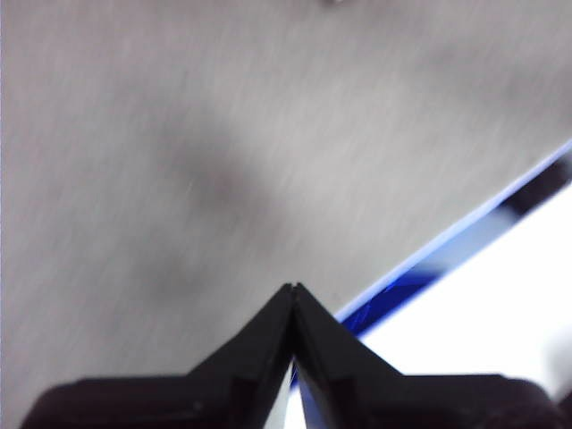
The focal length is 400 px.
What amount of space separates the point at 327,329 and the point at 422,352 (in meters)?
0.268

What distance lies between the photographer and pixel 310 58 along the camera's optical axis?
0.404 m

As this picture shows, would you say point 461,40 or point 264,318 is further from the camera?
point 461,40

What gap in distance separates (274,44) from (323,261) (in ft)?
0.731

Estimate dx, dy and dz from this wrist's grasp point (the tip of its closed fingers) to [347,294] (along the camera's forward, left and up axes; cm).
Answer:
(22.1, -4.5, -3.8)

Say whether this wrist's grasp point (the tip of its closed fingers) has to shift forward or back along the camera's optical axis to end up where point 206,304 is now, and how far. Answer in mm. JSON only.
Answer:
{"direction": "forward", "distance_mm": 215}

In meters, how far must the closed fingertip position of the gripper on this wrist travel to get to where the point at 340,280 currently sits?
0.230

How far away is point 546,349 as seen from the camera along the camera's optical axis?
0.335 m

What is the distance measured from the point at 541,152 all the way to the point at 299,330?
376 mm

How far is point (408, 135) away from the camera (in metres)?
0.386

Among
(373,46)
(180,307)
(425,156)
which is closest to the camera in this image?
(180,307)

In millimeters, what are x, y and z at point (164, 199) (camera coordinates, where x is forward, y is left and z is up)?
(361, 113, 14)

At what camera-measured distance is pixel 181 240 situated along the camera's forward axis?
351 mm

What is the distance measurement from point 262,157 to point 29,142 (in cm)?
21.2

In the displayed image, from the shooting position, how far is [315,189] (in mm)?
369

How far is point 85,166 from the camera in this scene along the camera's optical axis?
1.203 feet

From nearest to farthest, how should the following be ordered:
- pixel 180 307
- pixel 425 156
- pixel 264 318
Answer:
pixel 264 318 → pixel 180 307 → pixel 425 156

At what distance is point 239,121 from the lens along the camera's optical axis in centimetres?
38.4

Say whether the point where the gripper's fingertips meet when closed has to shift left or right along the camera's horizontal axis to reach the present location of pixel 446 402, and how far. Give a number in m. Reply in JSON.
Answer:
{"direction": "right", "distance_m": 0.019}

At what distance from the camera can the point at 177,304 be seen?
33.7 cm

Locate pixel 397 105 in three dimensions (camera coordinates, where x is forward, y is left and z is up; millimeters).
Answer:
(394, -101, 107)

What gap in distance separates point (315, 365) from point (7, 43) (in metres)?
0.468

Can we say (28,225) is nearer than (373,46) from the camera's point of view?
Yes

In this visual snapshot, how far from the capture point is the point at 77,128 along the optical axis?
0.377 metres

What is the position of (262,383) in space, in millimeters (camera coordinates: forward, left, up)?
(78, 6, -32)

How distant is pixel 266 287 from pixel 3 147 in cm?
27.1

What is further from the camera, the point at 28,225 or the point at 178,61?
the point at 178,61
